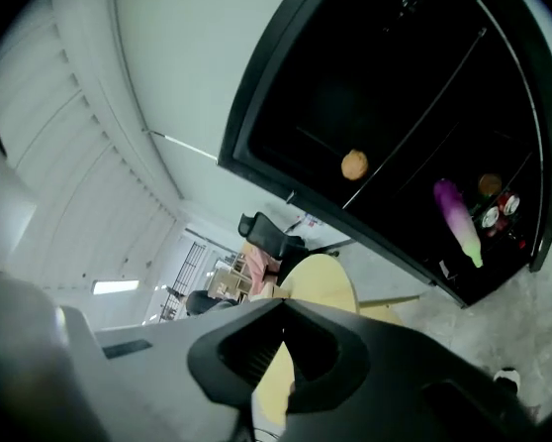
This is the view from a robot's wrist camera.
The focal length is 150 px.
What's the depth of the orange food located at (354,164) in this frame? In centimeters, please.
Somewhere near 15.7 centimeters.
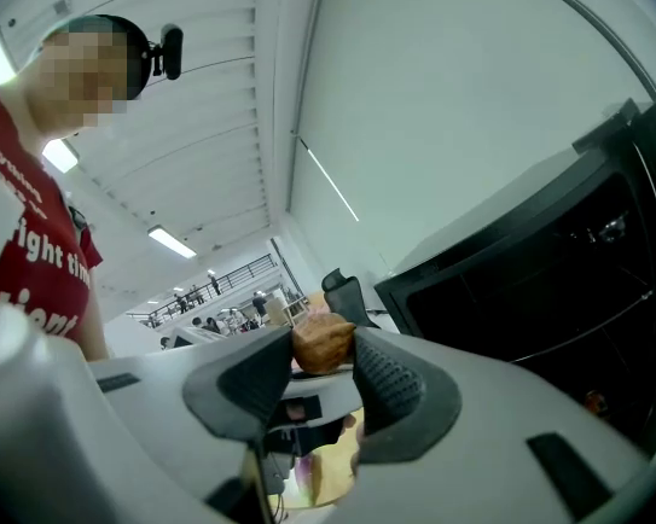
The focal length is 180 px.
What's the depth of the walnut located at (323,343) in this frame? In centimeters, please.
Somewhere near 10.4 centimeters.
